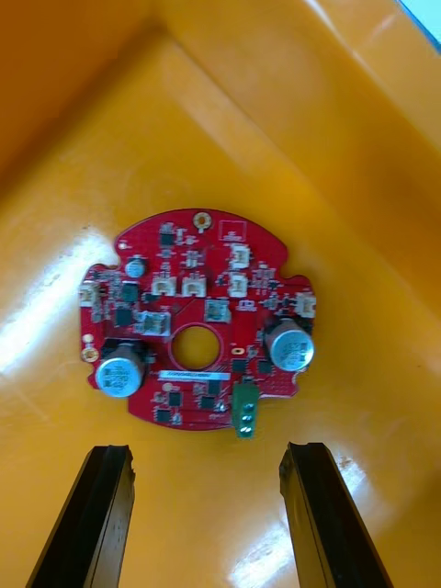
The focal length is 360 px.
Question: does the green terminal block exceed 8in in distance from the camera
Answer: no

